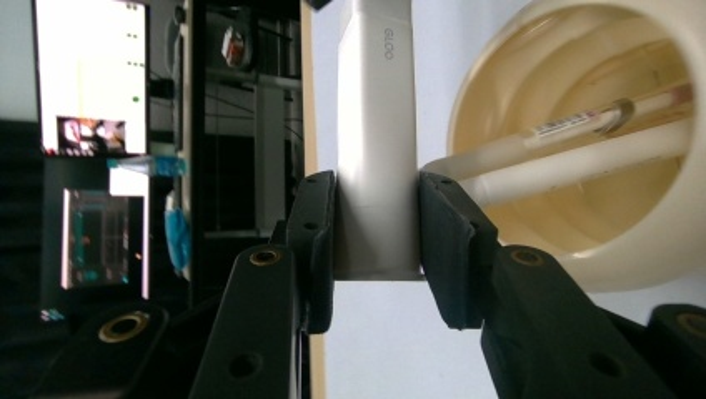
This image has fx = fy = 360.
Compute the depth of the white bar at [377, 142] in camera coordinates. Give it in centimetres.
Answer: 9.0 centimetres.
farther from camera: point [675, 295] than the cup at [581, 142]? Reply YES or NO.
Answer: YES.
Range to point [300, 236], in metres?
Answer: 0.073 metres.
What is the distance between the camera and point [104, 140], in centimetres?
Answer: 125.4 centimetres.
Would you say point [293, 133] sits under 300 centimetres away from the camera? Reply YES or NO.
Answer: YES.
